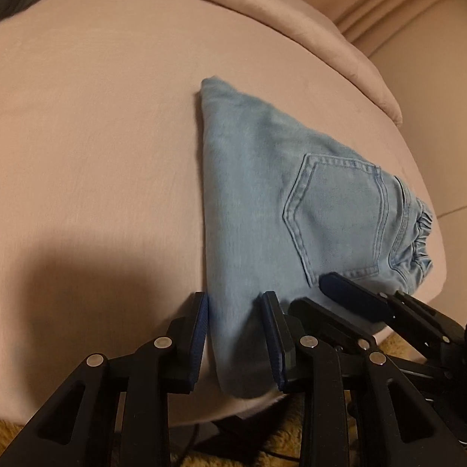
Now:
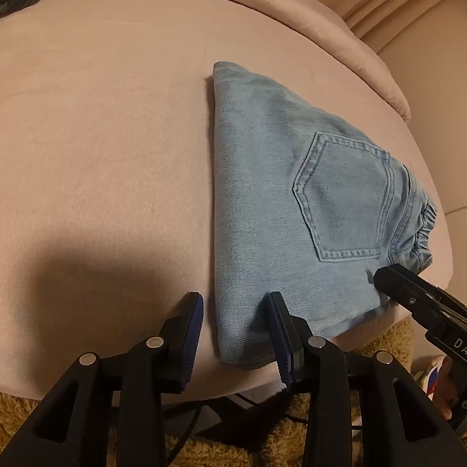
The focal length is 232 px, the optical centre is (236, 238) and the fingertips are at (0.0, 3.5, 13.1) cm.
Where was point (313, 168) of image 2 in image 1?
[303, 193]
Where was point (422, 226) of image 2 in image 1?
[419, 235]
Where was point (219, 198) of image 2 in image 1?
[210, 230]
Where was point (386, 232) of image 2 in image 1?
[384, 247]
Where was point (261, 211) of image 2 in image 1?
[252, 244]
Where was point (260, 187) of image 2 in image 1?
[250, 219]
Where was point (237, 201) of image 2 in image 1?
[229, 236]
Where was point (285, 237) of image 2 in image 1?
[277, 267]
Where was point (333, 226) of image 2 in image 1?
[326, 250]
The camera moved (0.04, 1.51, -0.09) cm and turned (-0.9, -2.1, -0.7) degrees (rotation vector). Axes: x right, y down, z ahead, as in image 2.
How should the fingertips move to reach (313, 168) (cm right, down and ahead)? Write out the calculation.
Same point in image 1: (303, 193)
Lens distortion: too large to triangulate
Estimated depth ≈ 16.4 cm
Right of the camera ≈ 5.8 cm
Down from the camera ≈ -5.3 cm
From the fingertips = (right, down, depth) - fingertips = (5.8, -5.3, 16.4) - (0.0, 3.5, 13.1) = (5.8, -8.8, 3.3) cm
Between the fingers? no
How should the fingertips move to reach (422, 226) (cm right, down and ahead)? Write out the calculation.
Same point in image 1: (419, 235)
Lens distortion: too large to triangulate
Estimated depth ≈ 21.7 cm
Right of the camera ≈ 22.9 cm
Down from the camera ≈ -1.5 cm
From the fingertips = (right, down, depth) - fingertips = (22.9, -1.5, 21.7) - (0.0, 3.5, 13.1) = (22.9, -5.0, 8.6) cm
Between the fingers? no
